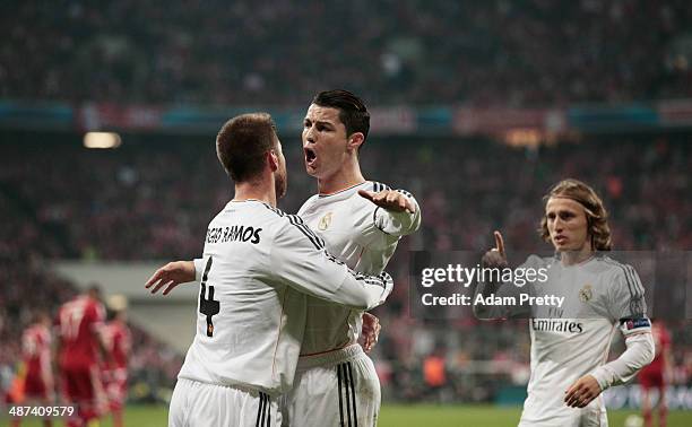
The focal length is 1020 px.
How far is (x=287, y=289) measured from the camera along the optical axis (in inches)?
187

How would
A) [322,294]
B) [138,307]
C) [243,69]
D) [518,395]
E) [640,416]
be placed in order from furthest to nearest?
[243,69]
[138,307]
[518,395]
[640,416]
[322,294]

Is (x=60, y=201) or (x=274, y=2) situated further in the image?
(x=274, y=2)

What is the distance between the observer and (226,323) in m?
4.55

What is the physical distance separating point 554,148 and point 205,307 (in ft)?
111

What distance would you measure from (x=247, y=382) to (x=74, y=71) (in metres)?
34.4

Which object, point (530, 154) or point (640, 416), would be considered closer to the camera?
point (640, 416)

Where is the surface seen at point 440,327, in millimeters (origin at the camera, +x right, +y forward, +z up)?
(2452, 26375, -2951)

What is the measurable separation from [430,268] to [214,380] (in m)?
1.59

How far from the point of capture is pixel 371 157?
37.4m

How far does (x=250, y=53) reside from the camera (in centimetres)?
3984

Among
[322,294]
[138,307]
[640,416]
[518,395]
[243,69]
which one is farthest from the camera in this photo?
[243,69]

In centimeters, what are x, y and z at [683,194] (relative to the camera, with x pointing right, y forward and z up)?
(1098, 3303, 61)

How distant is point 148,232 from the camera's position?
33969 mm

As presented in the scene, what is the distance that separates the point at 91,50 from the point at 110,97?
8.66 feet

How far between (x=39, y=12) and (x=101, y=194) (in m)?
8.30

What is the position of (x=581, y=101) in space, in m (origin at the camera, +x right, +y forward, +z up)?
(8.39, 36.16, 4.01)

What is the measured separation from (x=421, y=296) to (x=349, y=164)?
0.90 meters

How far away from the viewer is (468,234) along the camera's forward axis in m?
32.7

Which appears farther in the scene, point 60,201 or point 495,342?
point 60,201

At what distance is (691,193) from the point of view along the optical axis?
32969 mm

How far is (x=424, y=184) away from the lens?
118 feet

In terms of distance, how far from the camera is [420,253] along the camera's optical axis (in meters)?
5.62
